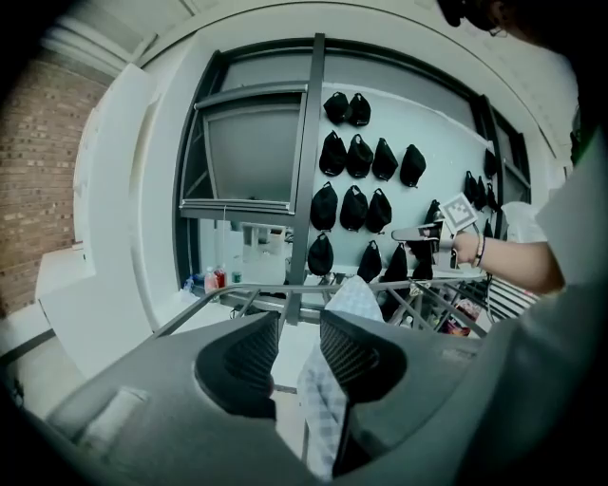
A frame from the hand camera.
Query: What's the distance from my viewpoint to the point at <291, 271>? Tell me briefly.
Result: It's 79.9 cm away.
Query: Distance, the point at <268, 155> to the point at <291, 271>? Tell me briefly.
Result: Approximately 80.9 cm.
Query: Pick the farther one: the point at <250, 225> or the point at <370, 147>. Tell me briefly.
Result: I think the point at <250, 225>.
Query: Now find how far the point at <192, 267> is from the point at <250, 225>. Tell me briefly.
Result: 64.9 cm or so.
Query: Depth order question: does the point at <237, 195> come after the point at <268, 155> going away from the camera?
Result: Yes
